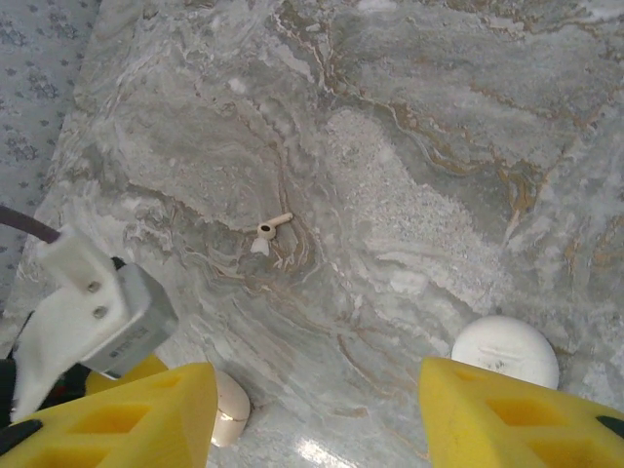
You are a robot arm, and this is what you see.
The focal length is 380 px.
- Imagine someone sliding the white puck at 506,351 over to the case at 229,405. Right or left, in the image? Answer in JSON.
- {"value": "left"}
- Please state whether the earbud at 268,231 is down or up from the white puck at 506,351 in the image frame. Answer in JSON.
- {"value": "up"}
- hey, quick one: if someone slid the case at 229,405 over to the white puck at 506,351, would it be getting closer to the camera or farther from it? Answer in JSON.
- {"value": "closer"}
